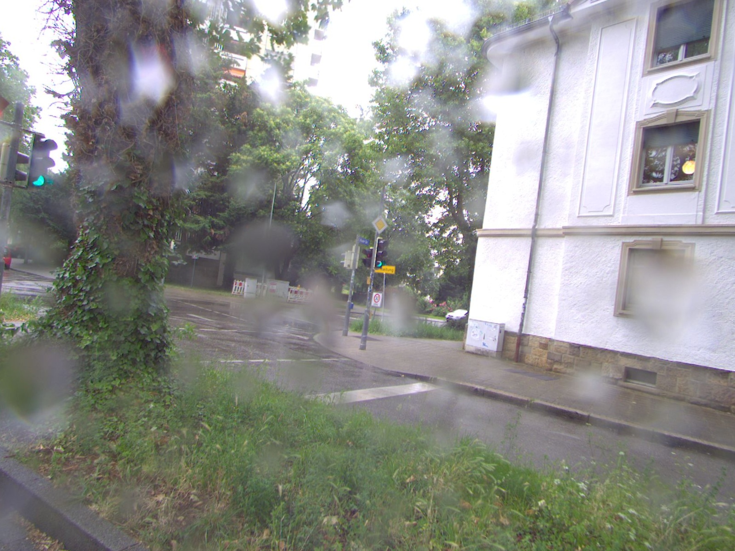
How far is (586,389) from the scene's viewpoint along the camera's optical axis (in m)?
10.1

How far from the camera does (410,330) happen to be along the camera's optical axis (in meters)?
18.7

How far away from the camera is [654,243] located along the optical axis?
35.8ft

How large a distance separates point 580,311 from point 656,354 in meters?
2.01

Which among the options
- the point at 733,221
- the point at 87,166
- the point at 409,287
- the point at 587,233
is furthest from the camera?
the point at 409,287

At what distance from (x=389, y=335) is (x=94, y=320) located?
13967 millimetres

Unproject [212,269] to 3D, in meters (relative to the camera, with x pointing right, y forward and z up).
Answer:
(-16.47, 48.35, 0.55)

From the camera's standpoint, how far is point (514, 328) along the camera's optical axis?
13703 mm

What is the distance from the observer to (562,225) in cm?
1302

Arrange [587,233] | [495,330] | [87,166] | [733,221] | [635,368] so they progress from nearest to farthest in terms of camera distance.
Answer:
1. [733,221]
2. [635,368]
3. [587,233]
4. [495,330]
5. [87,166]

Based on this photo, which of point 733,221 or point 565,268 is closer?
point 733,221

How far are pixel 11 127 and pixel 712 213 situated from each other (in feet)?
44.3

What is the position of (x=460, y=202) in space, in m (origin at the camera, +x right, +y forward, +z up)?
(5.31, 26.04, 4.02)

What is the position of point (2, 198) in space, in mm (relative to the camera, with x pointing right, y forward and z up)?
(-5437, 6814, 1097)

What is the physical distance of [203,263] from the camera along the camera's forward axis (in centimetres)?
4818

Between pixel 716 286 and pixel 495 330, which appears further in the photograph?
pixel 495 330

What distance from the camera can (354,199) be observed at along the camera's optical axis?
118 feet

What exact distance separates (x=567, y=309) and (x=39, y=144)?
1206cm

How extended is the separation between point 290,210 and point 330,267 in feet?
49.4

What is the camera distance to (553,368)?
12.3 metres

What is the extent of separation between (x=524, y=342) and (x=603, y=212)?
13.3 ft

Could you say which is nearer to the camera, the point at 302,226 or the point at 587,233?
the point at 587,233

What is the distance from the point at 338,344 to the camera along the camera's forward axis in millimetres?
13931
